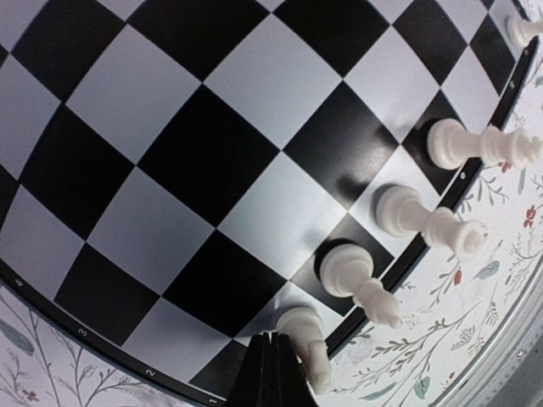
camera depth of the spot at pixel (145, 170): 3.2in
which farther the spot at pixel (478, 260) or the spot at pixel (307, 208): the spot at pixel (478, 260)
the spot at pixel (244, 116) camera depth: 3.3in
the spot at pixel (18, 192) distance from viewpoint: 2.9in
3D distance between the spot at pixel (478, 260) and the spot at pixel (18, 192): 9.0in
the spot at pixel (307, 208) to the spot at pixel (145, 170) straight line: 2.1in
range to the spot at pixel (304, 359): 3.2in
